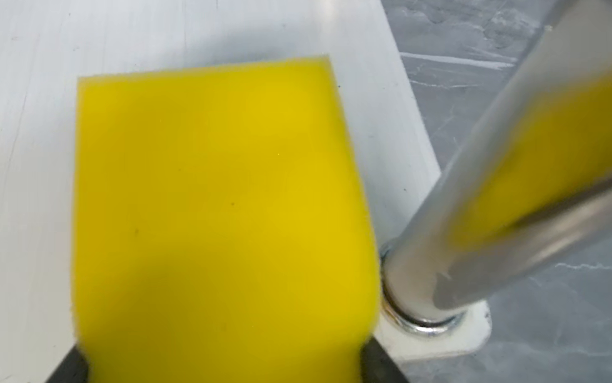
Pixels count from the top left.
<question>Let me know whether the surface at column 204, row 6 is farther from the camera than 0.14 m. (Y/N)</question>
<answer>Y</answer>
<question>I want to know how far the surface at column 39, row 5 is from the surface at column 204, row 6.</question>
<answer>0.095 m</answer>
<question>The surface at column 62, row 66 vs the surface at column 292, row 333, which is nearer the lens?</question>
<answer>the surface at column 292, row 333</answer>
